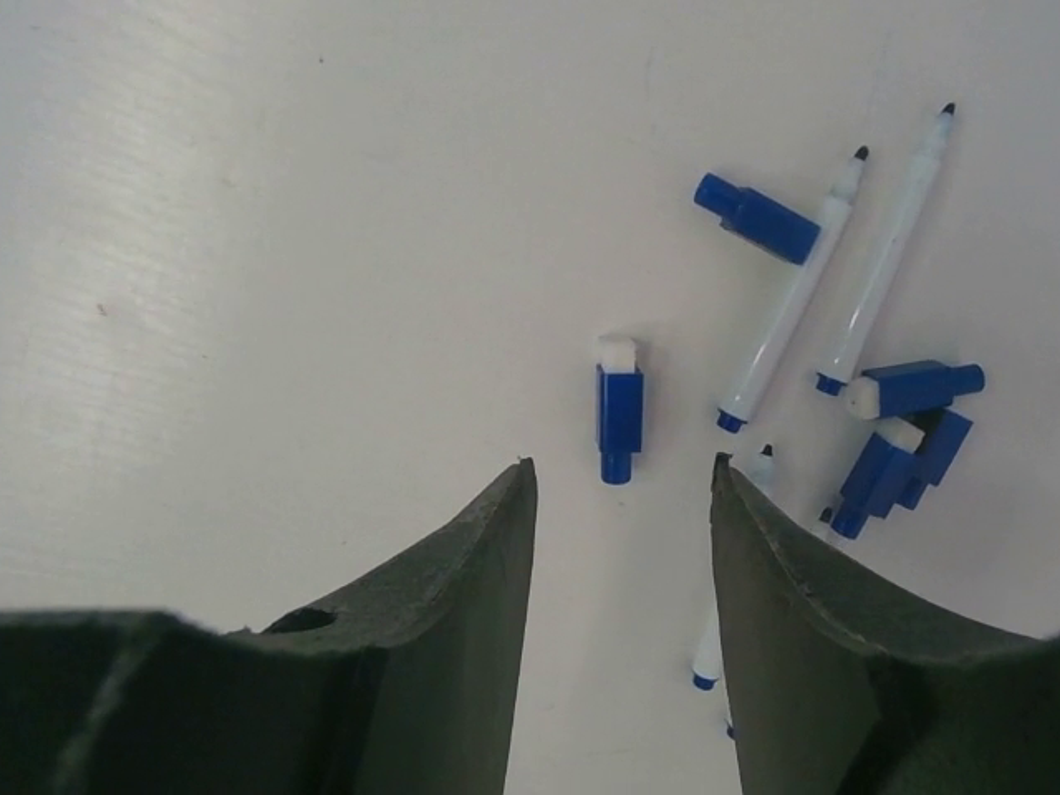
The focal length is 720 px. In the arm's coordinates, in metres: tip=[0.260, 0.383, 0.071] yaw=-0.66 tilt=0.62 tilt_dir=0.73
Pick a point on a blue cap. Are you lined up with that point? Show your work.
Blue cap: pixel (616, 462)
Spot straight below the gripper: (600, 409)
Error right in the image ≈ 0.004 m
Error up in the image ≈ -0.017 m
Image right, in the arm's axes = (cos(yaw), sin(yaw)) = (cos(-0.66), sin(-0.66)) = (0.790, -0.613)
Image up, in the arm's axes = (-sin(yaw), cos(yaw)) = (0.613, 0.790)
Move = error right × image right + error up × image up = 0.004 × (0.790, -0.613) + (-0.017) × (0.613, 0.790) = (-0.007, -0.016) m
Goal = tip + move = (0.260, 0.383) + (-0.007, -0.016) = (0.253, 0.367) m
Distance to move = √((-0.007)² + (-0.016)²) = 0.017 m
Lined up (within 0.02 m)? 0.017 < 0.02, so yes
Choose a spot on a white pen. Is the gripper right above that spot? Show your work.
White pen: pixel (837, 368)
Spot straight below the gripper: (600, 409)
Error right in the image ≈ 0.070 m
Error up in the image ≈ 0.008 m
Image right, in the arm's axes = (cos(yaw), sin(yaw)) = (cos(-0.66), sin(-0.66)) = (0.790, -0.613)
Image up, in the arm's axes = (-sin(yaw), cos(yaw)) = (0.613, 0.790)
Move = error right × image right + error up × image up = 0.070 × (0.790, -0.613) + 0.008 × (0.613, 0.790) = (0.060, -0.037) m
Goal = tip + move = (0.260, 0.383) + (0.060, -0.037) = (0.320, 0.346) m
Distance to move = √(0.060² + (-0.037)²) = 0.070 m
Lined up (within 0.02 m)? 0.070 ≥ 0.02, so no
